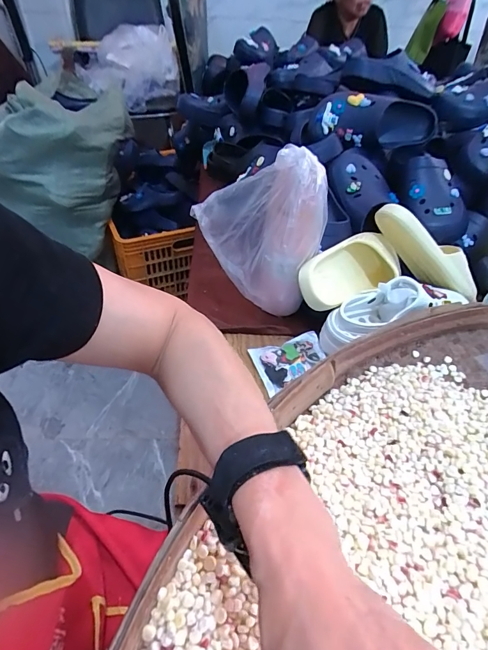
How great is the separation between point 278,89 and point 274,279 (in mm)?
740

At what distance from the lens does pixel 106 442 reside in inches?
42.98

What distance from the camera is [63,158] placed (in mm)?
995

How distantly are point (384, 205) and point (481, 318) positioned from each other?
230 millimetres

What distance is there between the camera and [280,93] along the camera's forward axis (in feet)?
3.35

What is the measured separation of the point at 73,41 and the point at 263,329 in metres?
2.26

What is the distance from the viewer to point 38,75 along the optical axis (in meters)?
1.73

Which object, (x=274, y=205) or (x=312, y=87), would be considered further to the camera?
(x=312, y=87)

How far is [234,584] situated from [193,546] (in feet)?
0.15

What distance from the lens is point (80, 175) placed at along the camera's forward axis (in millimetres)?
1034

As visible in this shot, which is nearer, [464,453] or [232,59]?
[464,453]

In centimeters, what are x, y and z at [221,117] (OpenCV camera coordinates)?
(-6.5, -59.0, 104.0)

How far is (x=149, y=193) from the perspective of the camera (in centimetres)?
140.0

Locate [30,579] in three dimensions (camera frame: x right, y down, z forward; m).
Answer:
(-0.102, 0.122, 0.175)

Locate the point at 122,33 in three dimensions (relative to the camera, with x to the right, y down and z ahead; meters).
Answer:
(-0.611, -1.471, 1.844)

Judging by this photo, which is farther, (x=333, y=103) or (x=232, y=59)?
(x=232, y=59)

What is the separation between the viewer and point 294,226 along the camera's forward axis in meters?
0.48

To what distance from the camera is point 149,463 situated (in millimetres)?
1078

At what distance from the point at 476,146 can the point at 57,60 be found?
2.19 meters

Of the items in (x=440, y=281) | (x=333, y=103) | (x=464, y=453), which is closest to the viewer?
(x=464, y=453)

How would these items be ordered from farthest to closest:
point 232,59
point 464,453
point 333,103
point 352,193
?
point 232,59, point 333,103, point 352,193, point 464,453

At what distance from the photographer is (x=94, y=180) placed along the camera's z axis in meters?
1.06

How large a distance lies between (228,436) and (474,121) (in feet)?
3.53
